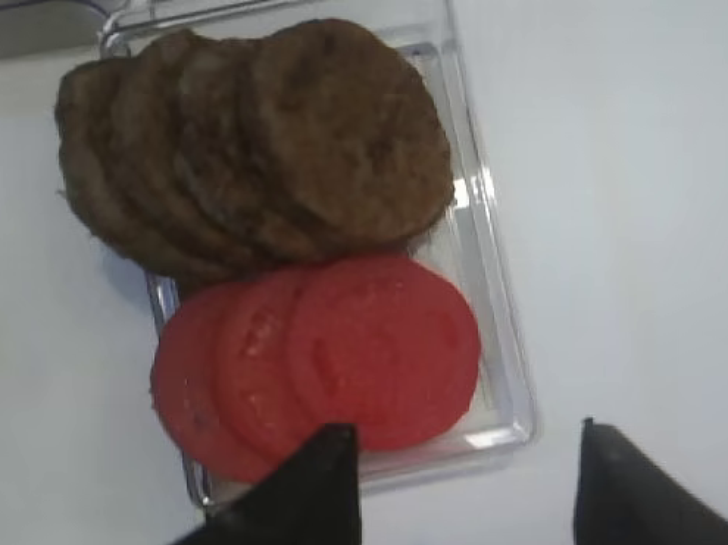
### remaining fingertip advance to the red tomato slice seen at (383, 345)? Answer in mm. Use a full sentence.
Ignoring sideways offset, the red tomato slice seen at (383, 345) is ahead of the fingertips along the approach axis by 159 mm.

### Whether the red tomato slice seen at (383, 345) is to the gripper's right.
no

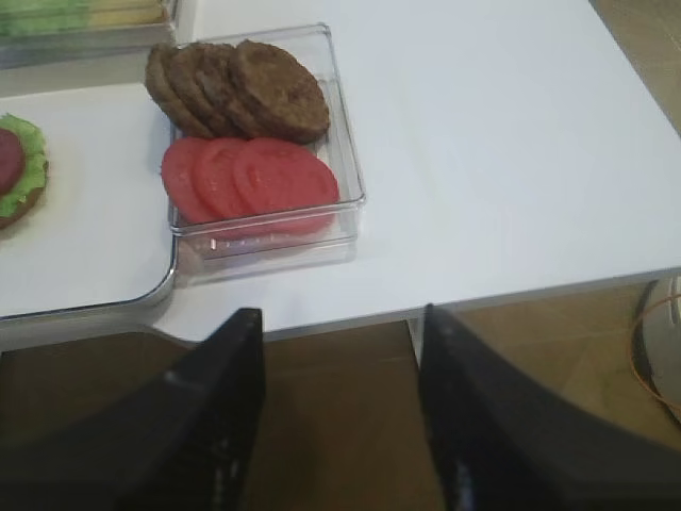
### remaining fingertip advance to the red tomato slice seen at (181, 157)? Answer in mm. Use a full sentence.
Ignoring sideways offset, the red tomato slice seen at (181, 157) is ahead of the fingertips along the approach axis by 253 mm.

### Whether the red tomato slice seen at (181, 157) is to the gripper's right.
no

